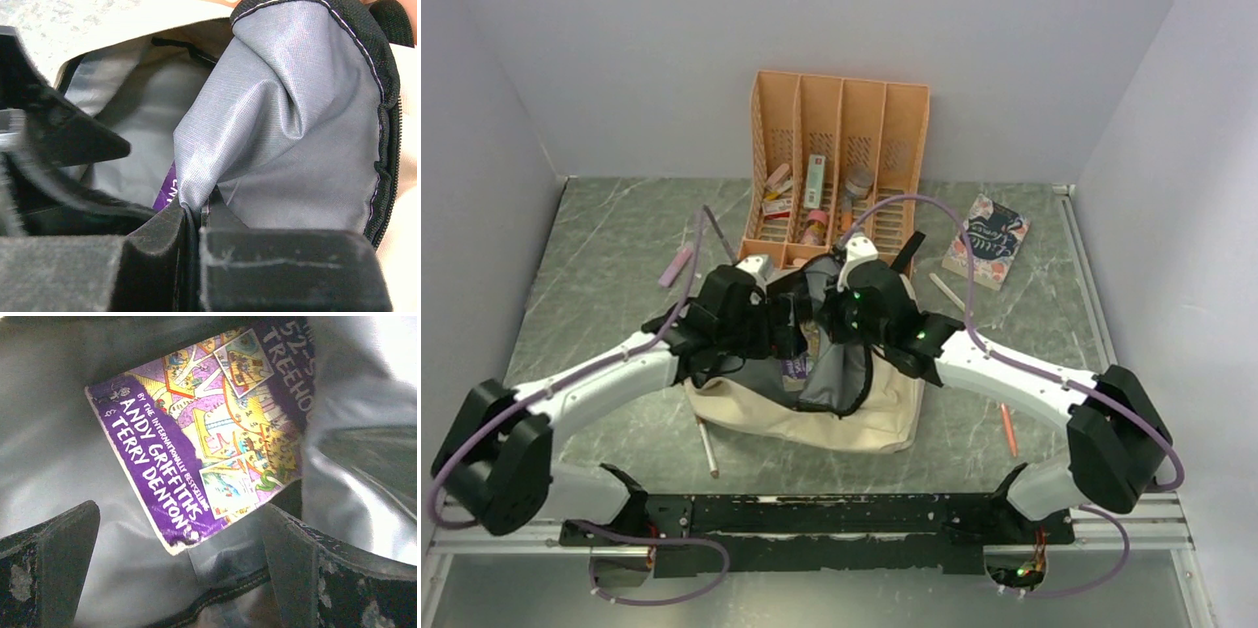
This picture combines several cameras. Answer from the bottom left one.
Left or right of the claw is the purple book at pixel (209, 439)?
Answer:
right
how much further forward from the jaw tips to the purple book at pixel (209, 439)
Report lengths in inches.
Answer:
~2.5 in
